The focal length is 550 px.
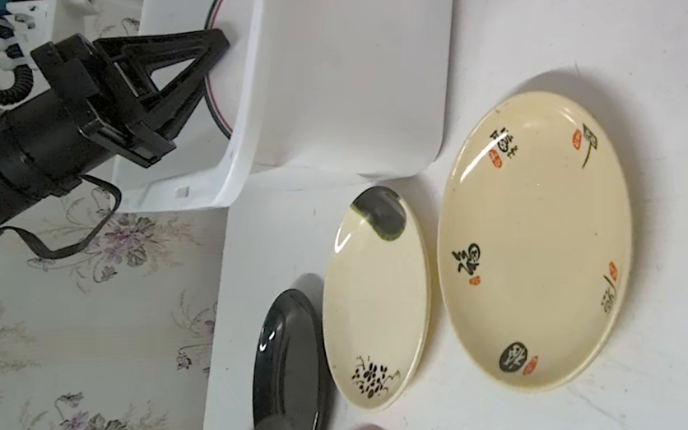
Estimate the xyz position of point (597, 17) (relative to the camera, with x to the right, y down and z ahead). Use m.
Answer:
(0.138, -0.102, 0.274)

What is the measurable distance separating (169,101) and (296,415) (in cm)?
28.4

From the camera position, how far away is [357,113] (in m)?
0.351

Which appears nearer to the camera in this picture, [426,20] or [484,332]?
[484,332]

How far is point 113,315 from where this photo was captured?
845 millimetres

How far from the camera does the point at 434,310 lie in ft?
1.286

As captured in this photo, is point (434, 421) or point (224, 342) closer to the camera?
point (434, 421)

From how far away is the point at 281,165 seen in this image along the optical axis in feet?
1.155

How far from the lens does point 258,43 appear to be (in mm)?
304

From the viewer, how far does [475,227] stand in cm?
35.3

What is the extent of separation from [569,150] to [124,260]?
691 millimetres

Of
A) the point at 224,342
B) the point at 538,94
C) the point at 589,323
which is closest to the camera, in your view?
the point at 589,323

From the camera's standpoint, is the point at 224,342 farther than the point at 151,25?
Yes

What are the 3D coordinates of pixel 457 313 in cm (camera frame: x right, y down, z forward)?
(7.3, 5.8, 35.0)

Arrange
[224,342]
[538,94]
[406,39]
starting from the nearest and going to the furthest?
1. [538,94]
2. [406,39]
3. [224,342]

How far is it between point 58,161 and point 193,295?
46.2 cm

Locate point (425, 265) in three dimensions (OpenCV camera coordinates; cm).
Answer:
(5.7, 3.2, 38.1)

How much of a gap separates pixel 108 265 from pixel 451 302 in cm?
60.2

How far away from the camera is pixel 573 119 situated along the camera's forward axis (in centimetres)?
27.4

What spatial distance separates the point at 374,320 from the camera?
0.460m

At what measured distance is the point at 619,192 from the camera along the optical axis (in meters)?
0.246

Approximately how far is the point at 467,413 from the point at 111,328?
60.2 cm

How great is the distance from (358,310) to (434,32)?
0.221m
